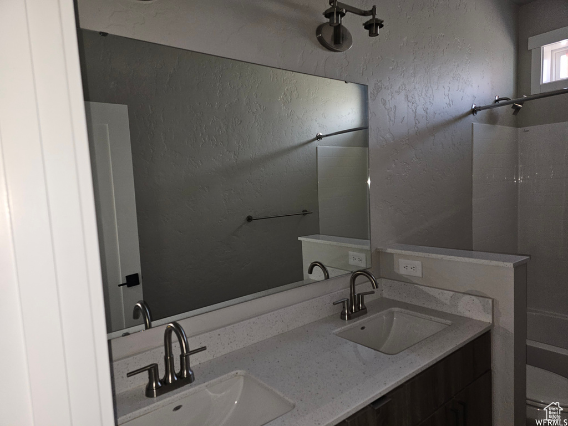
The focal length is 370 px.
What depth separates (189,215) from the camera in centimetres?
132

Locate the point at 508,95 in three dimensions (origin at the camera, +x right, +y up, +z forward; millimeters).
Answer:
(1822, 957, 3027)

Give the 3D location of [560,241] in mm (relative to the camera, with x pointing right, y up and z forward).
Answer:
(2254, -233, 3039)

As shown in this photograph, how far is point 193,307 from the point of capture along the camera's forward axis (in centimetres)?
133

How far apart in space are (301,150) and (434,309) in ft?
3.23

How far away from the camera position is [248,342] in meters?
1.44

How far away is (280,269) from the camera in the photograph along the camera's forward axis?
5.12 feet

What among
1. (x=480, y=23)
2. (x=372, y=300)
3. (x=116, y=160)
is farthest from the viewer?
(x=480, y=23)

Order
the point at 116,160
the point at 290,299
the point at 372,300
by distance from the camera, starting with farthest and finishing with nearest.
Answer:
the point at 372,300, the point at 290,299, the point at 116,160

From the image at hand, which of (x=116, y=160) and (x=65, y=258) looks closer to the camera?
(x=65, y=258)

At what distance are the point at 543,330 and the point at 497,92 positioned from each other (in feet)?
6.48

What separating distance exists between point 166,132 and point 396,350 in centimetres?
134

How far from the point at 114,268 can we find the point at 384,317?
4.00 feet

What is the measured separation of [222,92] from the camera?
4.49 feet

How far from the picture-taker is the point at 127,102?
118 cm

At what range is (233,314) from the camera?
1.43 meters

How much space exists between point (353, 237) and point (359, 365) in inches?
28.1

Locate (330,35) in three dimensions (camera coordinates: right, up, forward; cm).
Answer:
(21, 80, 168)

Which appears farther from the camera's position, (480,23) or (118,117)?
(480,23)

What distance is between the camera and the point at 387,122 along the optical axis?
2.00 m

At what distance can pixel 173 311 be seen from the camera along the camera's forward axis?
1.29 metres

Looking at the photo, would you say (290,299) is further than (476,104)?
No

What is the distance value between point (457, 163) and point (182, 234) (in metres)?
2.04
